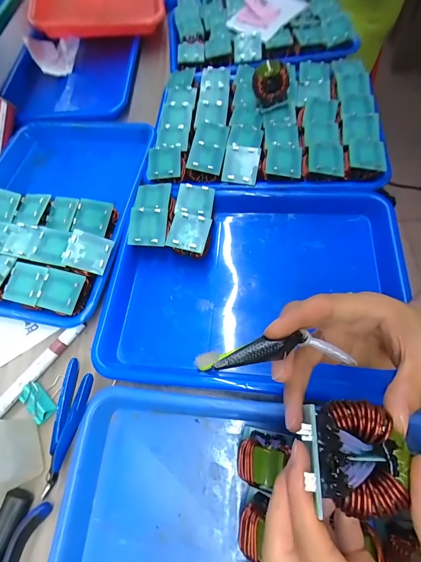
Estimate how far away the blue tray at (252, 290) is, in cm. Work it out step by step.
Edge pixels: (109, 288), (410, 298)
Physical size ≈ 35.9 cm
Apparent size = sqrt((410 - 109)^2 + (298 - 288)^2) = 301 px
Focal length ≈ 300 px
Distance from the camera = focal length * physical size / apparent size = 300 * 35.9 / 301 = 35.8 cm
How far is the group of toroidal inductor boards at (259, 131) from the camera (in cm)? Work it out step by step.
Edge pixels: (147, 158), (385, 147)
Physical size ≈ 34.8 cm
Apparent size = sqrt((385 - 147)^2 + (158 - 147)^2) = 238 px
Distance from the camera = focal length * physical size / apparent size = 300 * 34.8 / 238 = 43.9 cm
